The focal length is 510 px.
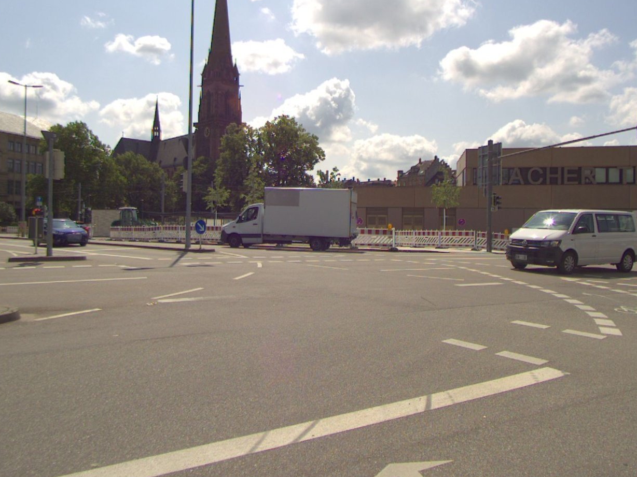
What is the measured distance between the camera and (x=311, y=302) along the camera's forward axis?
8.60 m

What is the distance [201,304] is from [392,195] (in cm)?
3680

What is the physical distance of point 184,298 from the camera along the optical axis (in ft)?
27.8

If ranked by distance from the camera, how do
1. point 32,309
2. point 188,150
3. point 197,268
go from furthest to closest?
point 188,150, point 197,268, point 32,309

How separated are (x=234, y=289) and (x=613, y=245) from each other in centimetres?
1355

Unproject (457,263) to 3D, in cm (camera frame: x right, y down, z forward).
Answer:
(447, 76, 1686)

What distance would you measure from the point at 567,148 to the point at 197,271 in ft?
124

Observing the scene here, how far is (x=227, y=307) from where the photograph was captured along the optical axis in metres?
7.84

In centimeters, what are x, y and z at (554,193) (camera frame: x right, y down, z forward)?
(1853, -348, 4149)

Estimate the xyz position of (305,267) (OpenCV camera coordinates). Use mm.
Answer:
(-363, 745, 13869)

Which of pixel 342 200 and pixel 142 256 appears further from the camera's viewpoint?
pixel 342 200

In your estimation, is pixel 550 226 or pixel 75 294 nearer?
pixel 75 294

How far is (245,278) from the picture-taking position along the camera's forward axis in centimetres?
1111

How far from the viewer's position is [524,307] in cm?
888

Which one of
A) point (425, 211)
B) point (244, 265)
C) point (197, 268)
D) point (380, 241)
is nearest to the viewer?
point (197, 268)

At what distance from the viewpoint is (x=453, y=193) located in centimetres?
4280

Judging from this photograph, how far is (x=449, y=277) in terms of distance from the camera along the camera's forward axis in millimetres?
12801

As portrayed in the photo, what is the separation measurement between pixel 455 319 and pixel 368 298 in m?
1.97

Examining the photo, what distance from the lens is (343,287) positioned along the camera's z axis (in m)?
10.2

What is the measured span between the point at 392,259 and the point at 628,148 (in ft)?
105

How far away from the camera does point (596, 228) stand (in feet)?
54.9

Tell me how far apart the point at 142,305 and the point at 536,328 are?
5750 mm

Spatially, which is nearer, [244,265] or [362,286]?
[362,286]
